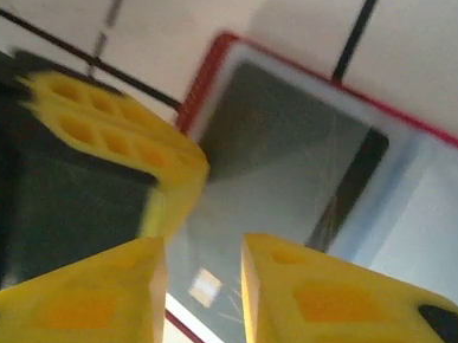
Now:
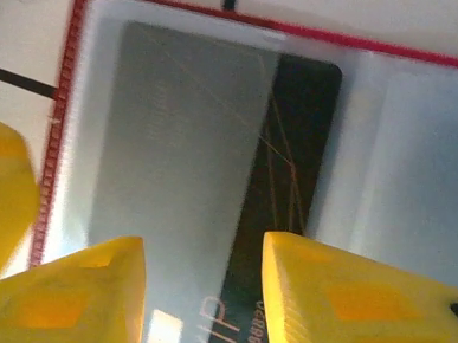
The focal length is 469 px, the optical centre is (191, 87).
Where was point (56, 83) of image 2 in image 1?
[183, 99]
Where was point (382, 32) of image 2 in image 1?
[452, 120]
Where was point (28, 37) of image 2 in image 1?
[163, 60]
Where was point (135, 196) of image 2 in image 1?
[230, 202]
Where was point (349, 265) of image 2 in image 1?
on the gripper
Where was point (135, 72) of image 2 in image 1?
[249, 107]
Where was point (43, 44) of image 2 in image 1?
[174, 68]
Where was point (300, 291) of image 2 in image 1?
on the gripper
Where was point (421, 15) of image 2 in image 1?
out of view
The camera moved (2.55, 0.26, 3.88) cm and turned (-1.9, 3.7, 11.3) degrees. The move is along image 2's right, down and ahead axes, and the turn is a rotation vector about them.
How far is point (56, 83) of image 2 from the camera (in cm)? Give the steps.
In image 1: (183, 99)
Lens distortion: small
Without the rotation = (183, 99) rotated by (1.9, -3.7, -11.3) degrees = (154, 88)
Parallax in x = 154 - 56 = 98 px
Pixels from centre = 154 - 191 = -37 px
Depth = (focal length * move right - pixels from centre * move ahead) / parallax = (469 * 2.55 - (-37) * 3.88) / 98 = (1195.95 - (-143.56)) / 98 = 1339.51 / 98 = 13.7 cm
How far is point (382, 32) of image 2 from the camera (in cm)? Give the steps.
In image 1: (452, 120)
Lens distortion: small
Without the rotation = (452, 120) rotated by (1.9, -3.7, -11.3) degrees = (414, 57)
Parallax in x = 414 - 382 = 32 px
Pixels from centre = 414 - 191 = 223 px
Depth = (focal length * move right - pixels from centre * move ahead) / parallax = (469 * 2.55 - 223 * 3.88) / 32 = (1195.95 - 865.24) / 32 = 330.71 / 32 = 10.3 cm
